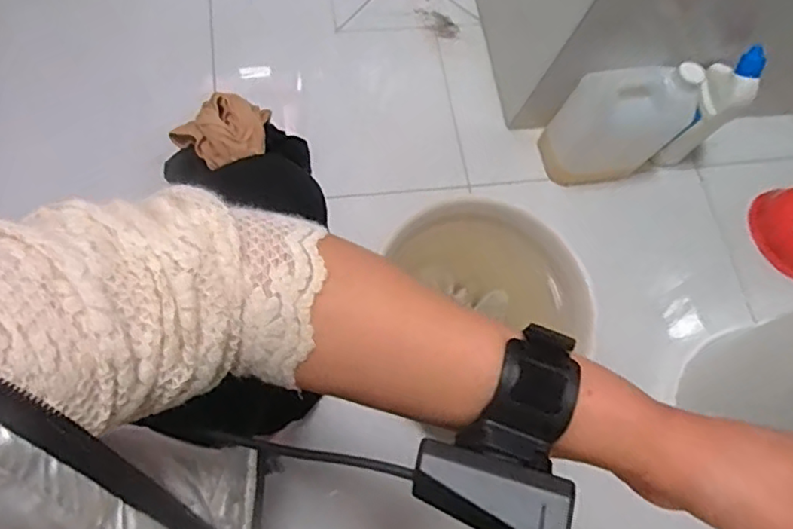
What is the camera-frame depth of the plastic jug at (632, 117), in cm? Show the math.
Edges: (539, 136), (696, 114)
True size across the view ≈ 23.8 cm
Apparent size = √((696 − 539)² + (136 − 114)²) = 159 px
Focal length ≈ 600 px
Distance from the camera = focal length × true size / apparent size = 600 × 23.8 / 159 = 89.8 cm
